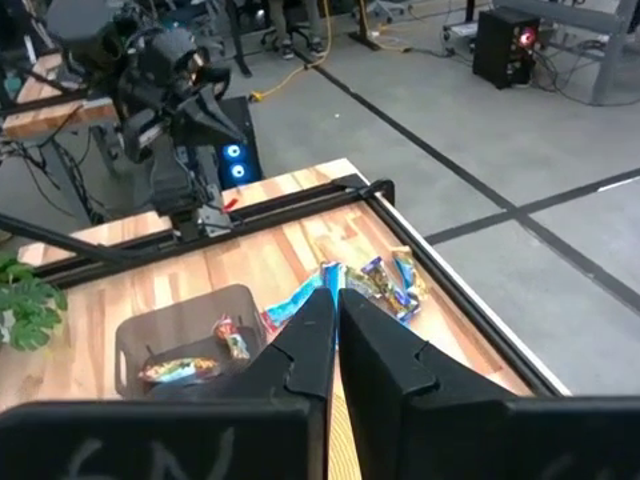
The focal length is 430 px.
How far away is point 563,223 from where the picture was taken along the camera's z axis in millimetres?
2130

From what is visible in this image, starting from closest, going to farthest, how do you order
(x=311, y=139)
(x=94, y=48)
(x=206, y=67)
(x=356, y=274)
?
(x=94, y=48) → (x=206, y=67) → (x=356, y=274) → (x=311, y=139)

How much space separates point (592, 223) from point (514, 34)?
1768mm

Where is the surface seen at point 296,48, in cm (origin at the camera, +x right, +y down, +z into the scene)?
(-26.4, -213.9, 482.4)

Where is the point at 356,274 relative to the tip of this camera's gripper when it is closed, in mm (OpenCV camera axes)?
(54, 38, 610)

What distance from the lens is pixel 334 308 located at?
3.63 inches

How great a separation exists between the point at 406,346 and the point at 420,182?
100.11 inches

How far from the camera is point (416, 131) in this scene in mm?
3034

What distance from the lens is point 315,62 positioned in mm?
4452

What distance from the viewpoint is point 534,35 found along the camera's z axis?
322.5 centimetres

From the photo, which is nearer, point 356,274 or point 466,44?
point 356,274

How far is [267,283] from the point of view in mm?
759

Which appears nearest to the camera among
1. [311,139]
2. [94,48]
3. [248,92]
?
[94,48]

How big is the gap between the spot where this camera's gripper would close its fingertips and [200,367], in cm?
54.1

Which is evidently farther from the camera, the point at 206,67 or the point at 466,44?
the point at 466,44

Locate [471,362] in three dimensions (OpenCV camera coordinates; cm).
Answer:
(20.6, 16.7, 60.3)

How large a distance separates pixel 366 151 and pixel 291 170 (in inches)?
20.23

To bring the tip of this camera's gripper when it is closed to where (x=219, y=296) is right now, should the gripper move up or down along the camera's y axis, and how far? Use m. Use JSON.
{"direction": "down", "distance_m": 0.066}

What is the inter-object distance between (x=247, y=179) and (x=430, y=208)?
976 mm

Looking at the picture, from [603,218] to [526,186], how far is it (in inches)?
16.07

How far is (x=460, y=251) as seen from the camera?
2.03m

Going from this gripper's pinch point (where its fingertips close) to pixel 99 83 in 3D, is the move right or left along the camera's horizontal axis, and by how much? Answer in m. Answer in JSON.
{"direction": "left", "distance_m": 0.267}

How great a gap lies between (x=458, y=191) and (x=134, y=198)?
71.28 inches

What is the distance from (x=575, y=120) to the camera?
292.8 centimetres

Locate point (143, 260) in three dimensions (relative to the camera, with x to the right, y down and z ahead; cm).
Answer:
(-33.8, 3.9, 81.6)

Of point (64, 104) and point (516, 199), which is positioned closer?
point (64, 104)

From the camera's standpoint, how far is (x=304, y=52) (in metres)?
4.71
